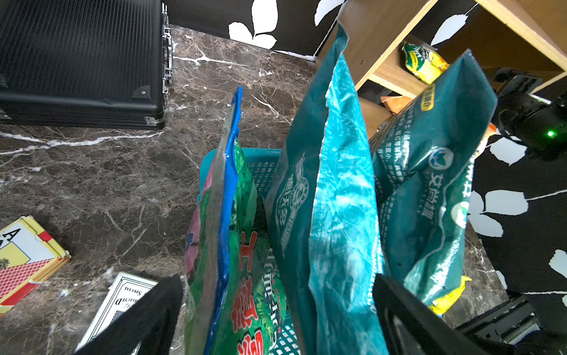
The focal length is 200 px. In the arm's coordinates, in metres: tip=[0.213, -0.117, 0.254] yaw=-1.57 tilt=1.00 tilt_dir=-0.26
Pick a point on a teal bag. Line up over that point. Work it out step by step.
Teal bag: pixel (322, 213)
Going straight down, the gripper lands at: (244, 284)
Gap right in the picture: about 0.024 m
Gap up in the picture: about 0.034 m
Picture right, in the arm's axes = (cos(yaw), sin(yaw)) = (cos(-1.57), sin(-1.57)) = (0.001, -1.000)
Picture up, in the arm's axes = (-sin(yaw), cos(yaw)) = (1.000, 0.001)
Move = gap right * picture right + gap up * picture up = 0.024 * (0.001, -1.000) + 0.034 * (1.000, 0.001) = (0.034, -0.024) m
Target = tip + move = (0.213, -0.117) + (0.034, -0.024) = (0.247, -0.141) m
Length of the move = sqrt(0.034^2 + (-0.024)^2) = 0.042 m
Lined up before moving (within 0.02 m)? 0.042 >= 0.02, so no
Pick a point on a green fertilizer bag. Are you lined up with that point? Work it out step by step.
Green fertilizer bag: pixel (424, 147)
Going straight down, the gripper lands at: (244, 284)
Gap right in the picture: about 0.133 m
Gap up in the picture: about 0.100 m
Picture right, in the arm's axes = (cos(yaw), sin(yaw)) = (cos(-1.57), sin(-1.57)) = (0.001, -1.000)
Picture up, in the arm's axes = (-sin(yaw), cos(yaw)) = (1.000, 0.001)
Move = gap right * picture right + gap up * picture up = 0.133 * (0.001, -1.000) + 0.100 * (1.000, 0.001) = (0.100, -0.133) m
Target = tip + move = (0.213, -0.117) + (0.100, -0.133) = (0.313, -0.250) m
Length of the move = sqrt(0.100^2 + (-0.133)^2) = 0.166 m
Lined up (within 0.02 m)? 0.166 >= 0.02, so no
